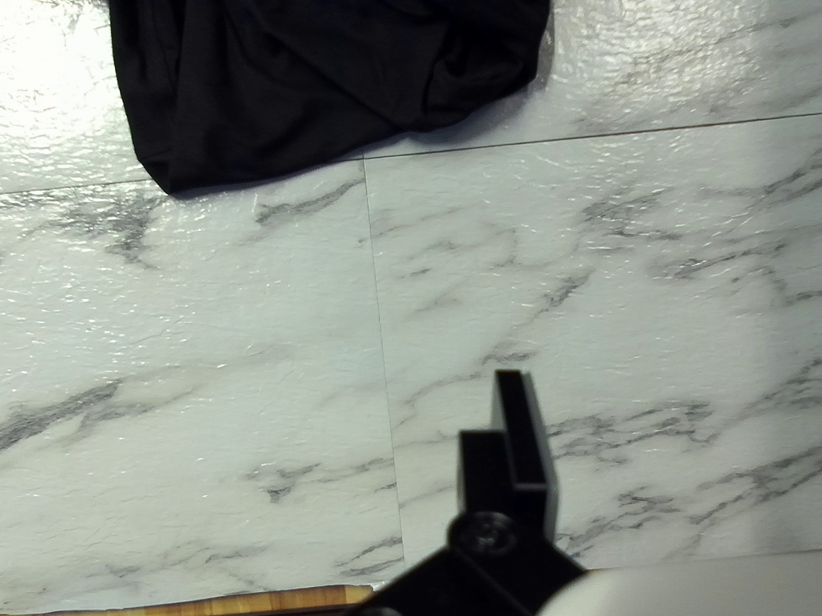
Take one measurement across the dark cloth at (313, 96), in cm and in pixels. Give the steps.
True span ≈ 22.4 cm
Edge pixels: (122, 96), (501, 96)
Apparent span = 501 - 122 = 379 px
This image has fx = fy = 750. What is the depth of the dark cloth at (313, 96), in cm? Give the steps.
Distance = focal length × true span / apparent span = 750 × 22.4 / 379 = 44.3 cm
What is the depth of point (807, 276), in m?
0.467
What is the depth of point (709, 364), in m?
0.476
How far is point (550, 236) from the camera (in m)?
0.462
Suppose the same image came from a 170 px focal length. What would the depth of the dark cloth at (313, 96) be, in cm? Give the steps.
Distance = focal length × true span / apparent span = 170 × 22.4 / 379 = 10.0 cm
